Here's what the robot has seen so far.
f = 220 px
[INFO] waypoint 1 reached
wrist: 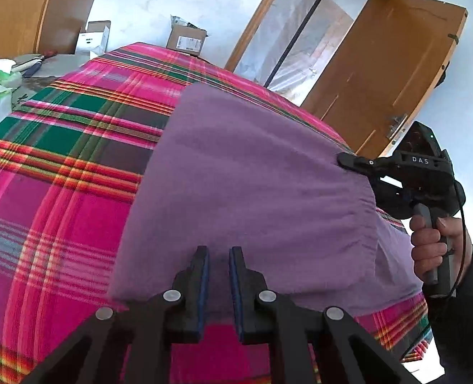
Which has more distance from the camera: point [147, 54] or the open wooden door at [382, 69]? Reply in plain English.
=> Of the open wooden door at [382, 69] and point [147, 54], the camera is farther from the open wooden door at [382, 69].
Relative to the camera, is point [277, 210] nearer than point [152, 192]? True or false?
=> false
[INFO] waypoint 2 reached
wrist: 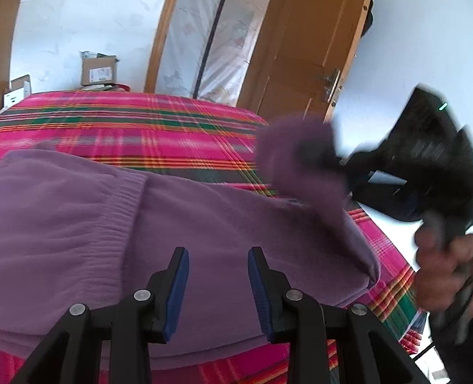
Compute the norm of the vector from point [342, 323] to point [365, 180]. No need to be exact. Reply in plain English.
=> Point [342, 323] and point [365, 180] sit about 13 centimeters from each other.
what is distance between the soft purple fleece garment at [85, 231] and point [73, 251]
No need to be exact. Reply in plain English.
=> From the soft purple fleece garment at [85, 231] to point [73, 251] it is 2 centimeters.
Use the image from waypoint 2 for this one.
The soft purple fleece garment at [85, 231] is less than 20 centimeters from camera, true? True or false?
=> true
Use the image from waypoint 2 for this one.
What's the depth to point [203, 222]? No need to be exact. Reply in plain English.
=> The camera's distance to point [203, 222] comes out to 21 centimeters.
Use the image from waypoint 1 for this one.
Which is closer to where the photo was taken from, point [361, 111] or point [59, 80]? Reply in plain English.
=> When point [361, 111] and point [59, 80] are compared by distance to the camera, the closer is point [59, 80].
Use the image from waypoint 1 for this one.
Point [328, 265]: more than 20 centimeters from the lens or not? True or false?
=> false
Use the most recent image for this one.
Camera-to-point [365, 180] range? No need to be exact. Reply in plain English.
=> The estimated depth of point [365, 180] from the camera is 16 centimeters.
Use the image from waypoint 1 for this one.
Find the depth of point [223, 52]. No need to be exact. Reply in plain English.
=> The estimated depth of point [223, 52] from the camera is 118 centimeters.
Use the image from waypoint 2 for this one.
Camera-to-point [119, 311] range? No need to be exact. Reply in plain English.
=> Along the camera's viewing axis, point [119, 311] is 6 centimeters out.
